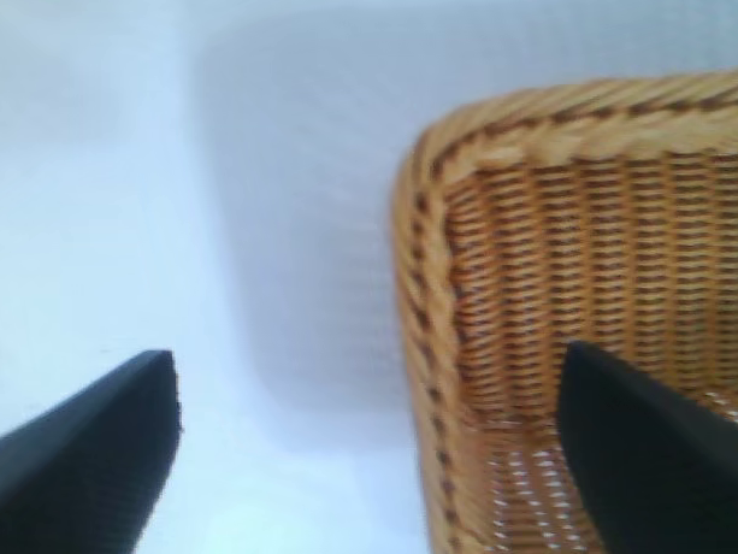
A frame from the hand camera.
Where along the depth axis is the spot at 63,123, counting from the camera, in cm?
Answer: 24.1 cm.
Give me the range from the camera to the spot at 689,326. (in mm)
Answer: 291 mm.
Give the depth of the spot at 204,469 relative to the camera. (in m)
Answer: 0.296 m.
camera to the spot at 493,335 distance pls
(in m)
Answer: 0.276 m.
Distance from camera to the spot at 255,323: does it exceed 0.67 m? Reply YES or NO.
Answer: NO.
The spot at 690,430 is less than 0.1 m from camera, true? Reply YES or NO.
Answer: YES.
